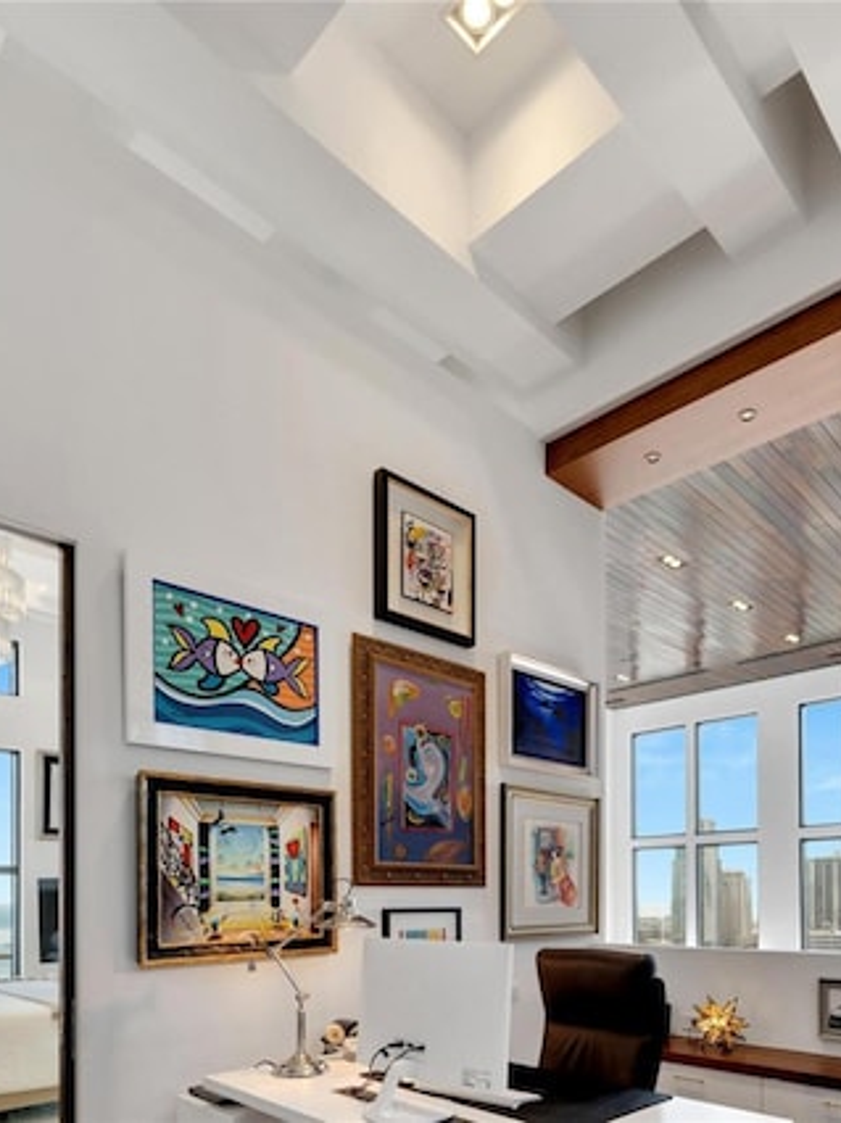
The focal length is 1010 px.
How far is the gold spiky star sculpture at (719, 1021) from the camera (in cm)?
515.6
